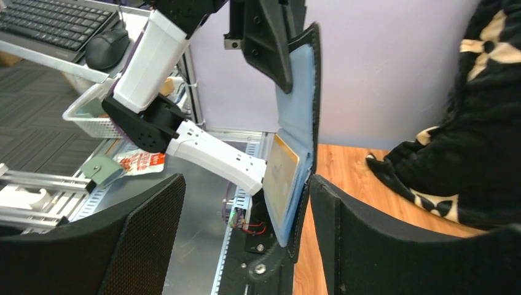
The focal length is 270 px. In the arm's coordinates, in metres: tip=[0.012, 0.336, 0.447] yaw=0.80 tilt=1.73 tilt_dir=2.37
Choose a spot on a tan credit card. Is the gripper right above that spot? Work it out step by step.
Tan credit card: pixel (282, 160)
Going straight down, the gripper lands: below the image
Offset right in the image ≈ 0.026 m
Offset up in the image ≈ 0.059 m
Image right, in the arm's axes = (cos(yaw), sin(yaw)) = (cos(0.80), sin(0.80)) = (0.697, 0.717)
Image up, in the arm's axes = (-sin(yaw), cos(yaw)) = (-0.717, 0.697)
Move = offset right · image right + offset up · image up = 0.026 · (0.697, 0.717) + 0.059 · (-0.717, 0.697) = (-0.024, 0.060) m
Target = tip + move = (0.012, 0.336) + (-0.024, 0.060) = (-0.012, 0.396) m
Length of the move = √((-0.024)² + 0.060²) = 0.065 m
Lined up (within 0.02 m)? 0.065 ≥ 0.02, so no
